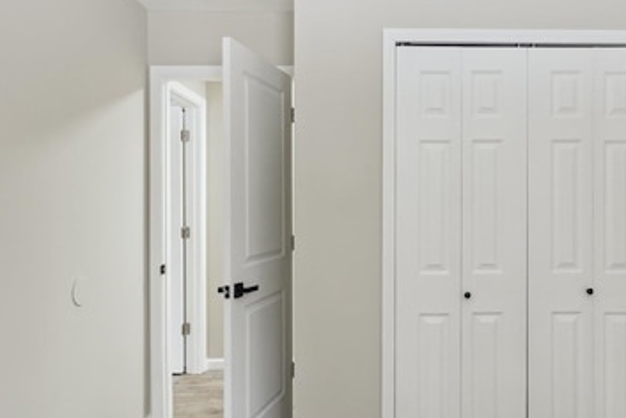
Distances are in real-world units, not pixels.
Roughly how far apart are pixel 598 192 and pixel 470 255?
2.09 ft

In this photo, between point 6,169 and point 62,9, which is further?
point 62,9

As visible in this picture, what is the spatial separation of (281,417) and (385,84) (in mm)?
1904

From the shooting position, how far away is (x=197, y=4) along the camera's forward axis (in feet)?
11.0

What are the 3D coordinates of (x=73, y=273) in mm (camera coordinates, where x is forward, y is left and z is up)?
(2596, 1003, -279)

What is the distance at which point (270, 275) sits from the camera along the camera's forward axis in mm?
3069

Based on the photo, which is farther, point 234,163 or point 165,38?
point 165,38

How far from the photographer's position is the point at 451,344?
8.32 feet

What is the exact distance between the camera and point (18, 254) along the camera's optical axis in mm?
2202

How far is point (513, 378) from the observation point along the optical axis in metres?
2.50

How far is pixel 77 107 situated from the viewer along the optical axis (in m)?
2.67

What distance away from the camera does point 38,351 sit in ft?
7.59

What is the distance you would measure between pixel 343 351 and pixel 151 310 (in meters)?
1.36

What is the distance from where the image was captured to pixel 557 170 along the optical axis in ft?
8.16

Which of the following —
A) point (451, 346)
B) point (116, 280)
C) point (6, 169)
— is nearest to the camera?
point (6, 169)

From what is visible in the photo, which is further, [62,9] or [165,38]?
[165,38]

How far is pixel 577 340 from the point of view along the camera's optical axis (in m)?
2.48

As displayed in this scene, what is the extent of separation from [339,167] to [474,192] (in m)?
0.61

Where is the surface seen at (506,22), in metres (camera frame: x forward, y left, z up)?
(2.54, -0.87, 0.83)

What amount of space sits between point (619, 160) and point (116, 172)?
2420mm

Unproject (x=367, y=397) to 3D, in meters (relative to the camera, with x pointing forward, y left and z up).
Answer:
(2.57, -0.25, -0.85)

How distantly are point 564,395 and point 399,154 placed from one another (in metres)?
1.31

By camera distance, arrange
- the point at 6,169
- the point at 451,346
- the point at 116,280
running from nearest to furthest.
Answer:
the point at 6,169 → the point at 451,346 → the point at 116,280
